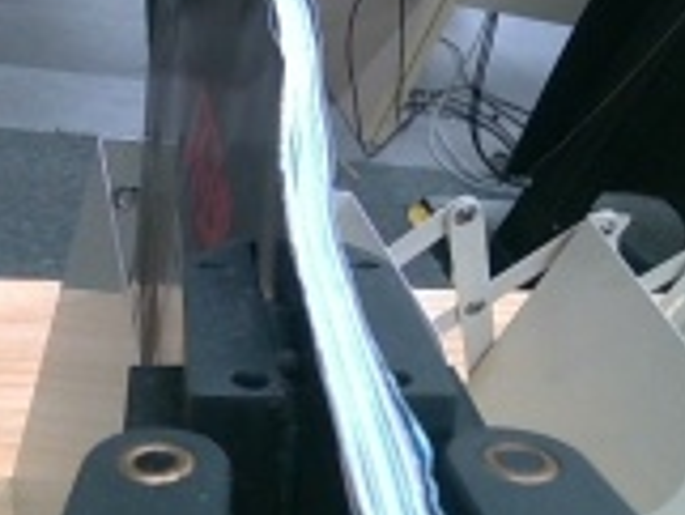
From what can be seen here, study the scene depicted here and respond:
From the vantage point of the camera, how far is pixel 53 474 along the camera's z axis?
0.956 ft

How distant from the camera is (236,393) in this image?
80 mm

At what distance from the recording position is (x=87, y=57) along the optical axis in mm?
1753

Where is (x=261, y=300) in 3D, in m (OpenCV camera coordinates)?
(-0.009, 0.004, 0.096)

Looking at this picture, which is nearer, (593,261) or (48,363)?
(48,363)

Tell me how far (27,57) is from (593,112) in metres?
1.01

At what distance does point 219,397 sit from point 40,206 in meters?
1.40

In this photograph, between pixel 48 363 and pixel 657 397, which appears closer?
pixel 48 363

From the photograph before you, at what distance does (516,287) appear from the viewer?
417 mm

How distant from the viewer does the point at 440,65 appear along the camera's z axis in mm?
2095

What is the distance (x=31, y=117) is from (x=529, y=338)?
52.46 inches

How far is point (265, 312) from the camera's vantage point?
9.4 cm

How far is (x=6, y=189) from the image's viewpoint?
54.89 inches

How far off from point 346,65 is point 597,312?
1.48 metres

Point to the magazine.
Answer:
(240, 74)

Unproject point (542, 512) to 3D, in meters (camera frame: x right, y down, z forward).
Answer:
(0.014, 0.018, 0.069)

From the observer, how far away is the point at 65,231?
1.38m

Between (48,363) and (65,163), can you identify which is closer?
(48,363)
